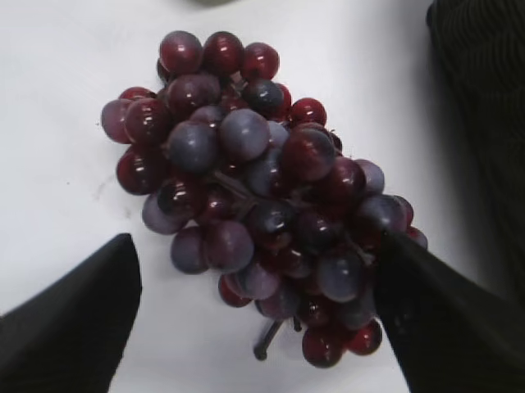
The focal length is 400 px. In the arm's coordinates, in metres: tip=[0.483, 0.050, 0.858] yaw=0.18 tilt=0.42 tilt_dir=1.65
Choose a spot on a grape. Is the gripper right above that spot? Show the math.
Grape: at (255, 196)
Spot straight below the gripper: (256, 251)
Offset right in the image ≈ -0.001 m
Offset up in the image ≈ 0.019 m
Image right, in the arm's axes = (cos(yaw), sin(yaw)) = (cos(0.18), sin(0.18)) = (0.984, 0.179)
Image up, in the arm's axes = (-sin(yaw), cos(yaw)) = (-0.179, 0.984)
Move = offset right * image right + offset up * image up = -0.001 * (0.984, 0.179) + 0.019 * (-0.179, 0.984) = (-0.004, 0.019) m
Goal = tip + move = (0.483, 0.050) + (-0.004, 0.019) = (0.479, 0.069) m
Length of the move = sqrt((-0.004)^2 + 0.019^2) = 0.019 m
Lined up (within 0.02 m)? 0.019 < 0.02, so yes
